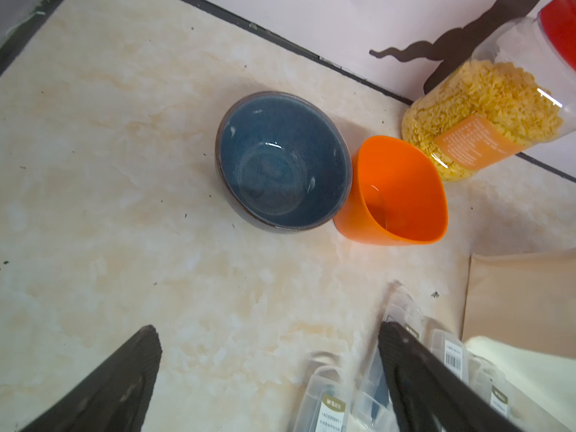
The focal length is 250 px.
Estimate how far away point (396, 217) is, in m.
0.32
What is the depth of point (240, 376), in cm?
22.2
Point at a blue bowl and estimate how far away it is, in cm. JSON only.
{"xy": [285, 169], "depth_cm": 29.7}
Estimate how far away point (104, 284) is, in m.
0.21
